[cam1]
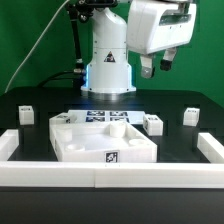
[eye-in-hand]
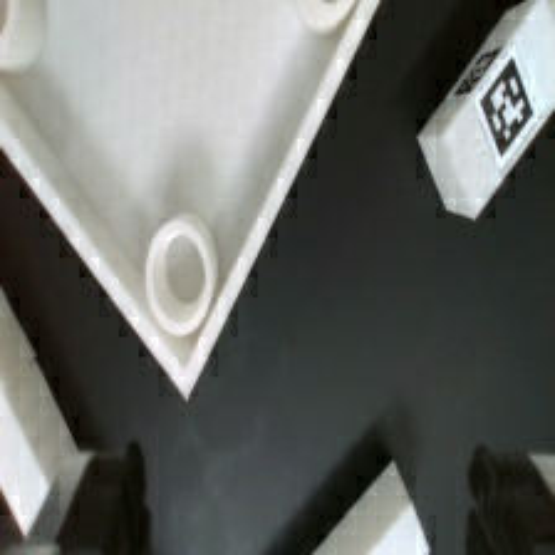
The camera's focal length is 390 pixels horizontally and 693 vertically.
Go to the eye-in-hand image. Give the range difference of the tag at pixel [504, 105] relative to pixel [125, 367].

approx. -1.2 inches

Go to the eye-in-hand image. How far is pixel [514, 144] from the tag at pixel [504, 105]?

approx. 0.5 inches

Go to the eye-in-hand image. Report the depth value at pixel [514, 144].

approx. 7.7 inches

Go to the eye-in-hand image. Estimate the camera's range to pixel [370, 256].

approx. 9.0 inches

